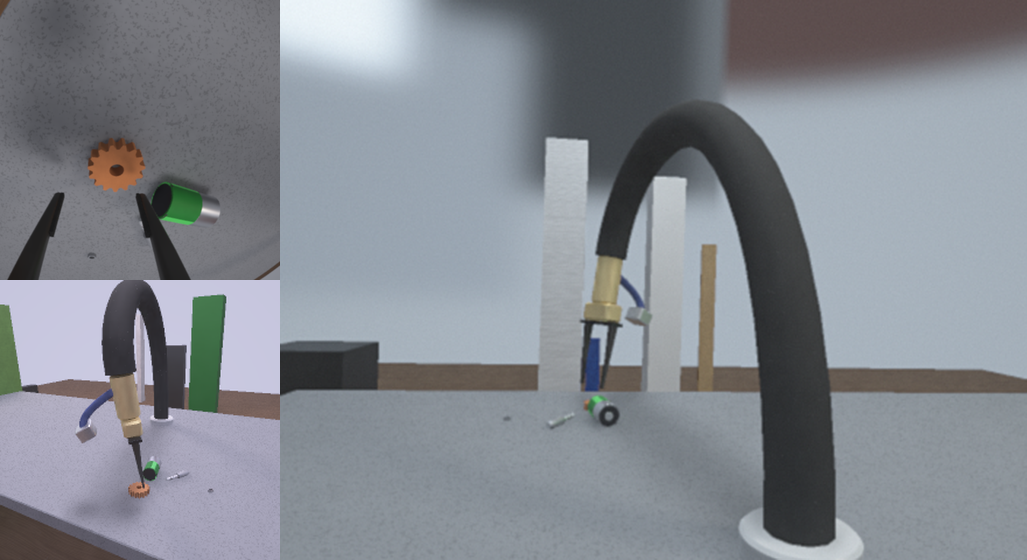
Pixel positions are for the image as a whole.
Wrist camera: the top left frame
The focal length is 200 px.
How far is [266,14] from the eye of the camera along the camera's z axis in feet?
0.404

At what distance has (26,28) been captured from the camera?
100 millimetres

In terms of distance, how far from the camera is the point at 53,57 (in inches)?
4.46

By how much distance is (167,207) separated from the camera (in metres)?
0.153

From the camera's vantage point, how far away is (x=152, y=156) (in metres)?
0.163

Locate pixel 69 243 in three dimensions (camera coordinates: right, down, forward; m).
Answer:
(-0.079, 0.124, 0.203)

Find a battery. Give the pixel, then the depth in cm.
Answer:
(185, 205), 15.6 cm

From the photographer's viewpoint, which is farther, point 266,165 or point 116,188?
point 266,165

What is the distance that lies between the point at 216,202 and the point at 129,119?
11.5 cm

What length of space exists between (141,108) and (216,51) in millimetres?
73

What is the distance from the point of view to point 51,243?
0.655 ft

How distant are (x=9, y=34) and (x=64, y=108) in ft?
0.221

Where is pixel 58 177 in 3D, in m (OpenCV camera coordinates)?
(-0.068, 0.032, 0.157)

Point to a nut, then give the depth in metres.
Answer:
[91,256], 0.213 metres

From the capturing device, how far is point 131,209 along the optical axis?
7.41 inches

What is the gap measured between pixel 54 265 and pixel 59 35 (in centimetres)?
28.3

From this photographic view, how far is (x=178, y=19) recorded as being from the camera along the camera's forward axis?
0.117m

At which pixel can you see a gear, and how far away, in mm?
(114, 156), 143 mm
